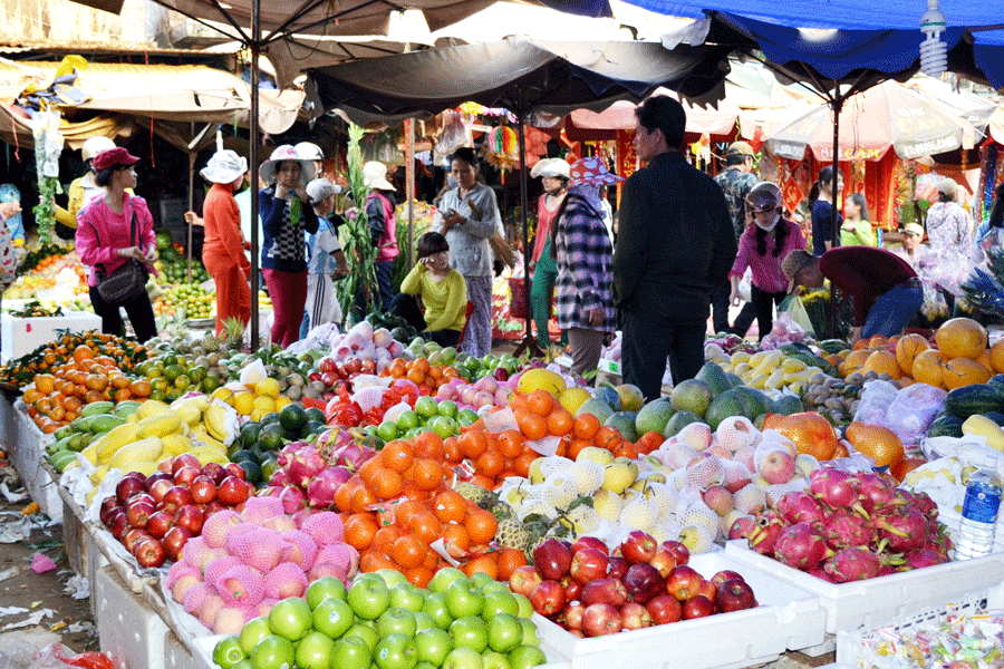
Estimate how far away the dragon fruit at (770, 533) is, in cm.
251.2
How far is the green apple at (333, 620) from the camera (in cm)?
194.2
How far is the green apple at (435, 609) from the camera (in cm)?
203.9
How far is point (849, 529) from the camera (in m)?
2.436
